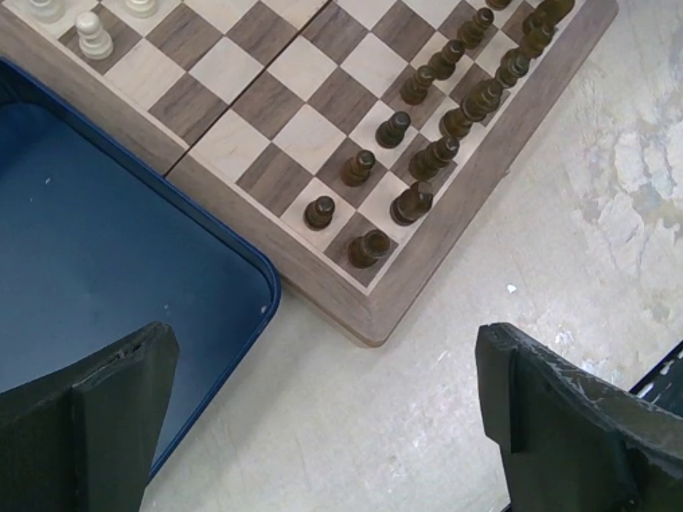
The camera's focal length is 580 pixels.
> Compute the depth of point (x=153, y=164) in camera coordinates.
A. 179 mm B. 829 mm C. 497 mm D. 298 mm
D
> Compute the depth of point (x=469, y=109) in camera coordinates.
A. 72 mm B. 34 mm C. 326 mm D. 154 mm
C
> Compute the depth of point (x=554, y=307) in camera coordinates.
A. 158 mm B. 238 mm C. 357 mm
C
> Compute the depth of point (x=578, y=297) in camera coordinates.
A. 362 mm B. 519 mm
A
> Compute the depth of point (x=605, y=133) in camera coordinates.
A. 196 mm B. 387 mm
B
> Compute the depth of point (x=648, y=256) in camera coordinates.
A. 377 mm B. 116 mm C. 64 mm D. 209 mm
A
